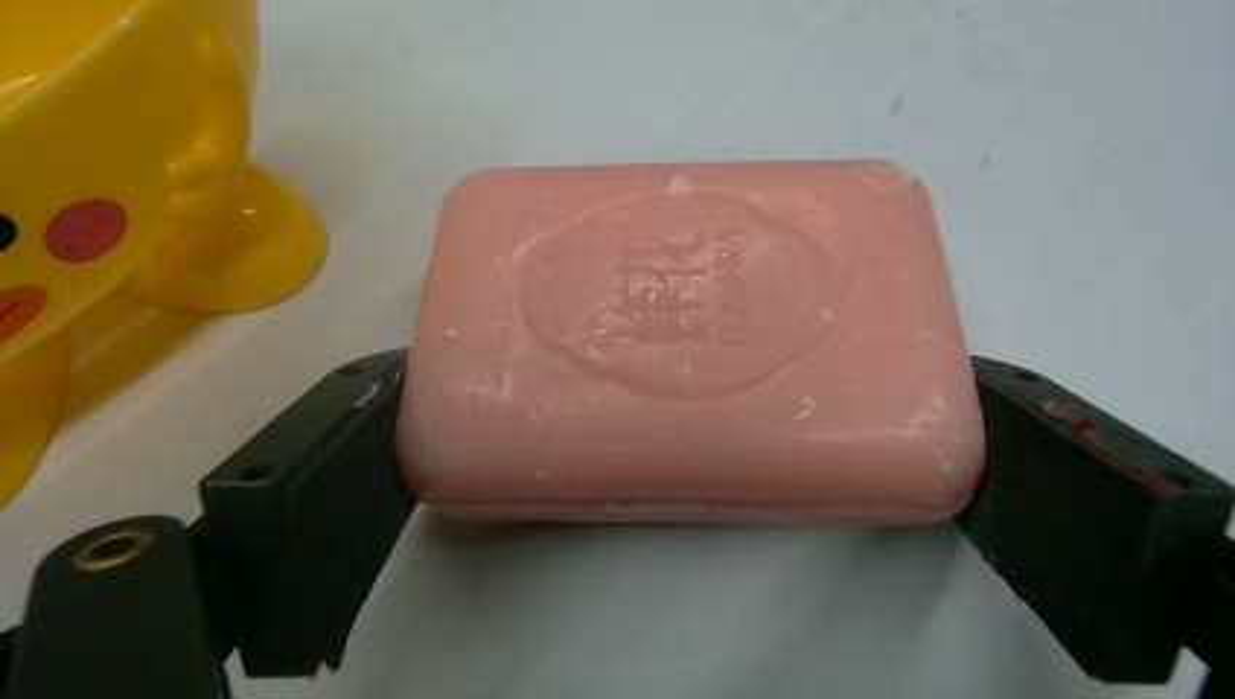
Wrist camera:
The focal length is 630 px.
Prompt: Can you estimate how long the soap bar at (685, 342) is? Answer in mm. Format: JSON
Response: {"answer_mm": 70}

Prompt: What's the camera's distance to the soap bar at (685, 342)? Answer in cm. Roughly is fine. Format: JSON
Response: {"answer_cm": 8}

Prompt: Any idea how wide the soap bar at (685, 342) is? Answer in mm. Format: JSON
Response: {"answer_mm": 49}

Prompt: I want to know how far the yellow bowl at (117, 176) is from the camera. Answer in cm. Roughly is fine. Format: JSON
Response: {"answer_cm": 8}

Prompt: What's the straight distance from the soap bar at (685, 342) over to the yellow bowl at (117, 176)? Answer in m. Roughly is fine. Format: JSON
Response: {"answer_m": 0.08}

